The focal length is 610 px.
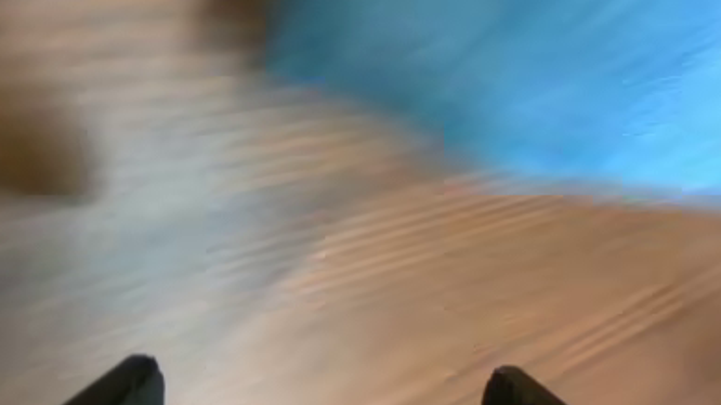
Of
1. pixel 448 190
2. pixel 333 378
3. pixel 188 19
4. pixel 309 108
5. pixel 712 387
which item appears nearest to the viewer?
pixel 188 19

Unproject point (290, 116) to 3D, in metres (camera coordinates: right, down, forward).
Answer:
(-0.014, -0.017, 0.115)

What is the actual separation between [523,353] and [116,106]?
173 mm

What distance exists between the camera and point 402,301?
16.8 centimetres

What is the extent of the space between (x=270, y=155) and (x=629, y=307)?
180mm

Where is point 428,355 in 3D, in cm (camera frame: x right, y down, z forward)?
(2.1, 4.7, 19.1)

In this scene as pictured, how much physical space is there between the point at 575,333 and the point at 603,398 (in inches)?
2.86

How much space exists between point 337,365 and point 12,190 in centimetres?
10.2

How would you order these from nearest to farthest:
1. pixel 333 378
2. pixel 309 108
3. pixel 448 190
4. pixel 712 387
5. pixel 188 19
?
1. pixel 188 19
2. pixel 309 108
3. pixel 448 190
4. pixel 333 378
5. pixel 712 387

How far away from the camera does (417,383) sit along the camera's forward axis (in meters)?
0.198

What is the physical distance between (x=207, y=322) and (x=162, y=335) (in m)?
0.010

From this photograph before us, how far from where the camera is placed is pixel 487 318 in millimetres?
195

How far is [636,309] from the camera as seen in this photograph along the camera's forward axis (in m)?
0.245

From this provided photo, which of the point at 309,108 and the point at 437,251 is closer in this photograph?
the point at 309,108

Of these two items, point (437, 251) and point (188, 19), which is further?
point (437, 251)

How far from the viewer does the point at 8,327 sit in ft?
0.369

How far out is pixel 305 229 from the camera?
135mm

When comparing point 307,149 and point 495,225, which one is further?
point 495,225

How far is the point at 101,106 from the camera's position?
96 millimetres

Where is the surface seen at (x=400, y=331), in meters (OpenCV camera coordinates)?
(0.011, 0.037, 0.176)

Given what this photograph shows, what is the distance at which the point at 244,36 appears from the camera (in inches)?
3.98

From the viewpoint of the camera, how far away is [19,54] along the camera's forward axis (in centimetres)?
8.6

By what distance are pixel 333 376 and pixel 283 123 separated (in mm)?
87
